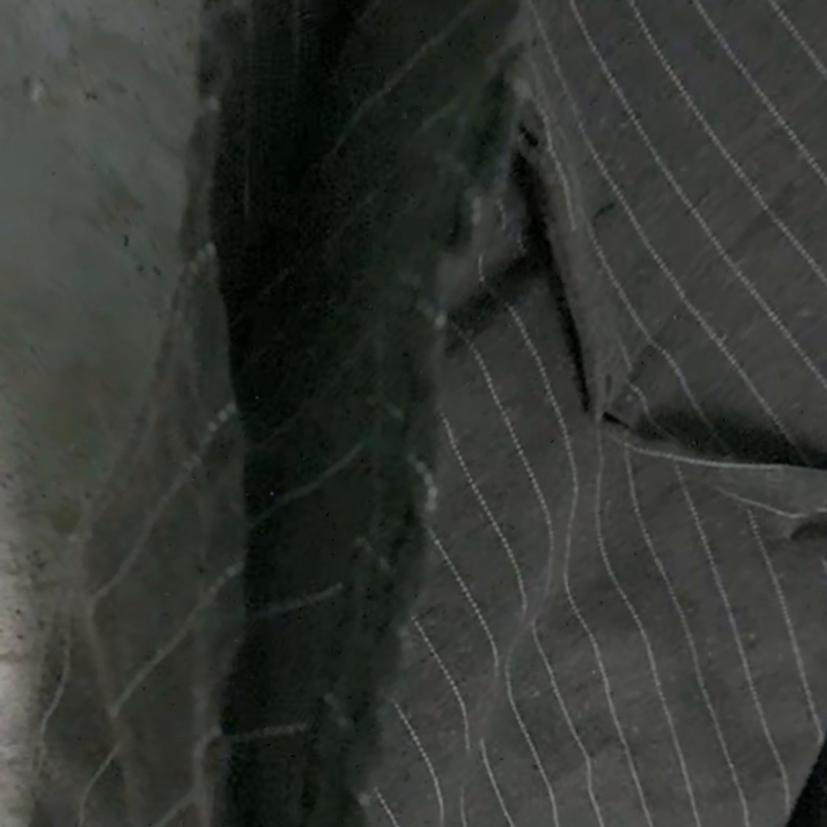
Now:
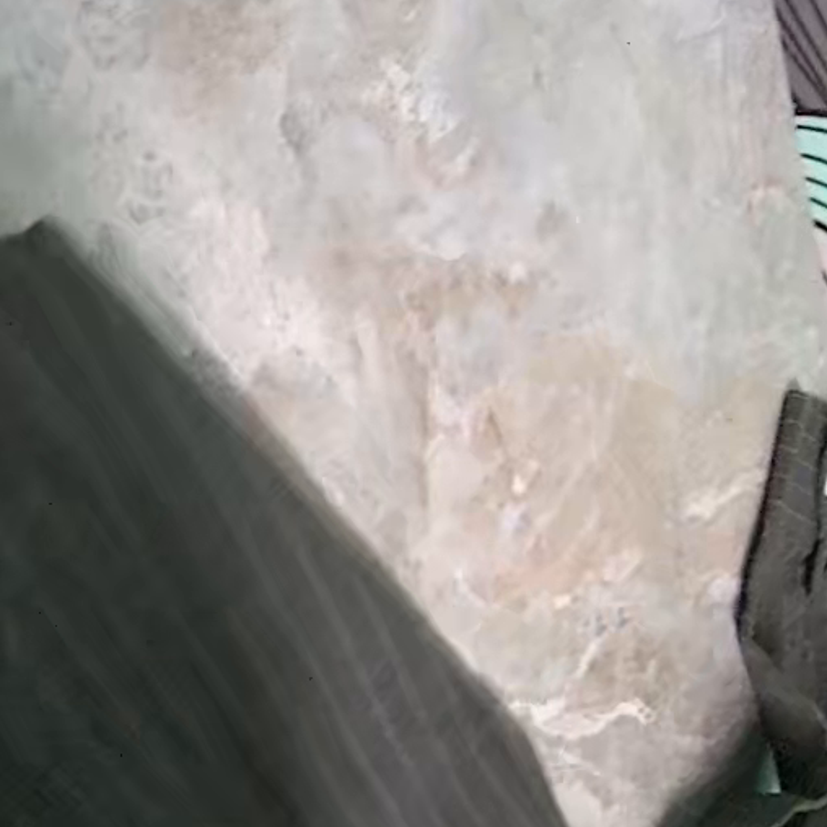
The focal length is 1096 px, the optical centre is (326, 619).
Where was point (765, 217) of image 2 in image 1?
out of view
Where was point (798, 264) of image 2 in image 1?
out of view
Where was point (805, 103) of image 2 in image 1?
out of view
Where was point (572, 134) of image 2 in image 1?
out of view
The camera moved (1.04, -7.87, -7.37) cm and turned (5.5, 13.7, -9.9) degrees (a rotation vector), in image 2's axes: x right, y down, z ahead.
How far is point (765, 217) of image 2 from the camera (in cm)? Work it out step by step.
Same point in image 1: out of view, so can't triangulate
Depth by eye ≈ 45.0 cm
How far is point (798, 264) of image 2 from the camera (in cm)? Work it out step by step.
Same point in image 1: out of view, so can't triangulate
Depth by eye ≈ 47.8 cm
